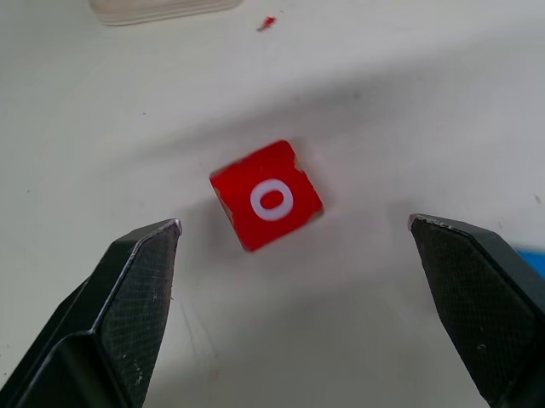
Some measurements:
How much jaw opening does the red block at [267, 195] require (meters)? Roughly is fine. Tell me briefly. The red block at [267, 195] measures 0.03 meters across.
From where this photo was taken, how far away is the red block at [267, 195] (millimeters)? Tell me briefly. In this image, the depth of the red block at [267, 195] is roughly 122 millimeters.
